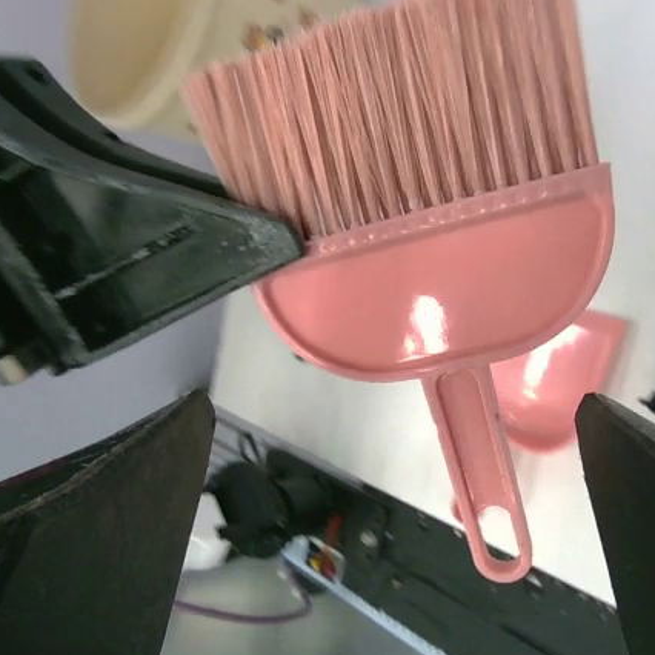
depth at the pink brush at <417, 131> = 7 inches
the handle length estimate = 3 inches
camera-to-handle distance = 8 inches
